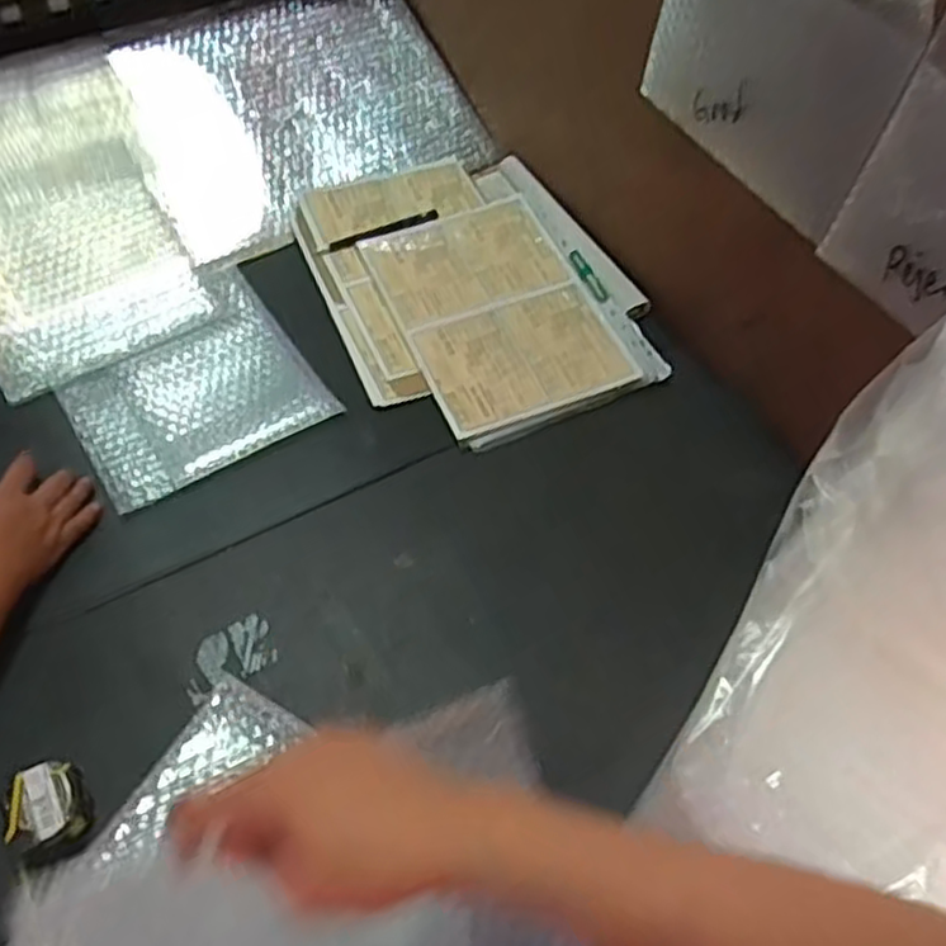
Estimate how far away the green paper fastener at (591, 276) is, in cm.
99.3
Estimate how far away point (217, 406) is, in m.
0.884
